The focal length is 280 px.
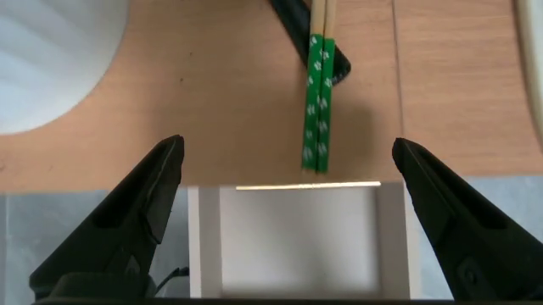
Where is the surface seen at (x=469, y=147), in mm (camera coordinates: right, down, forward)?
(108, -2, 150)

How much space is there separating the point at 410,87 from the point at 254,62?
0.292 ft

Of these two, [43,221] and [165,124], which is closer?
[165,124]

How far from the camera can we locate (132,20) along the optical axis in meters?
0.172

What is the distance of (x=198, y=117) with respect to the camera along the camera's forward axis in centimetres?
16.4

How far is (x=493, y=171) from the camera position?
0.490 feet

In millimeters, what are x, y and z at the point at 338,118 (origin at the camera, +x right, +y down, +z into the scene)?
(39, -19, 157)

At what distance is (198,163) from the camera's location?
163 mm

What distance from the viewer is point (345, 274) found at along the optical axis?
55.9 centimetres

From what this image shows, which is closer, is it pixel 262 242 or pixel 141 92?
pixel 141 92

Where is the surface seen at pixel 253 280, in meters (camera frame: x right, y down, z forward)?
(-0.036, 0.270, 0.575)

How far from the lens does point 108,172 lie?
6.54 inches

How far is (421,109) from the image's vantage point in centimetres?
15.4

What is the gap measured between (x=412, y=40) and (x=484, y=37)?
38mm

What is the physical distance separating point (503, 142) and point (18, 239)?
139.4 centimetres

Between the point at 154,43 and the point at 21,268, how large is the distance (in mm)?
1279

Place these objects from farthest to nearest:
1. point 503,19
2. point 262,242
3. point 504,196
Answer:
1. point 504,196
2. point 262,242
3. point 503,19

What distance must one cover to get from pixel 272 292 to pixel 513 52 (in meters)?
0.553

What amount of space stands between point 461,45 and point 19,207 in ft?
4.475

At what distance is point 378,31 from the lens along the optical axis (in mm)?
159

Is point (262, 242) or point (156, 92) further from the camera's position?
point (262, 242)

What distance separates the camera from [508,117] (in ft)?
0.488

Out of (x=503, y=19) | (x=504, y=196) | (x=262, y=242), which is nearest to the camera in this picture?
(x=503, y=19)
